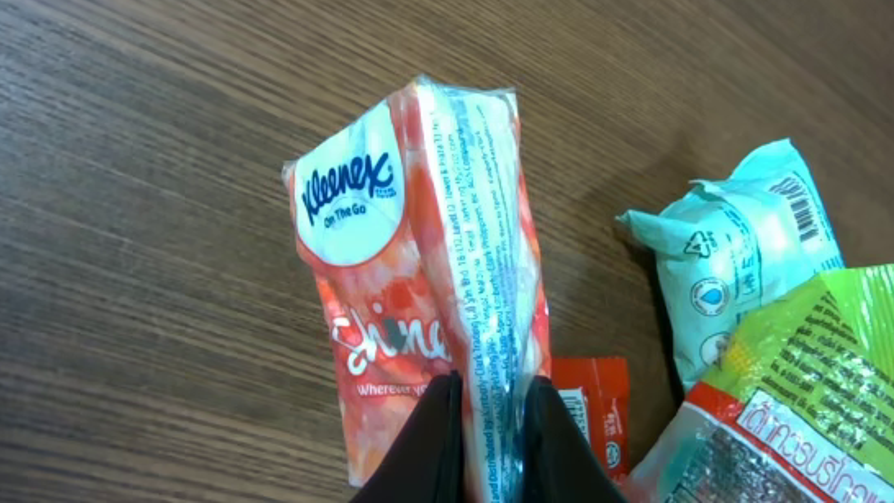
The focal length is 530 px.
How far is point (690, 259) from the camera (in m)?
0.172
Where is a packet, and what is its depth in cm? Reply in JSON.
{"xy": [740, 241], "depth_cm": 17.1}
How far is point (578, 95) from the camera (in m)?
0.208
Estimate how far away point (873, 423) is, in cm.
14.2
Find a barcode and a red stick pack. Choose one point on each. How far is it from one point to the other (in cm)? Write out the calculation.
Barcode: at (788, 189), depth ~ 18.7 cm
Red stick pack: at (591, 379), depth ~ 17.5 cm
Gap in the image plane ~ 9.6 cm
Depth gap = 18.7 - 17.5 = 1.2 cm
Distance = sqrt(gap in the image plane**2 + depth gap**2) = sqrt(9.6**2 + 1.2**2) = 9.7 cm
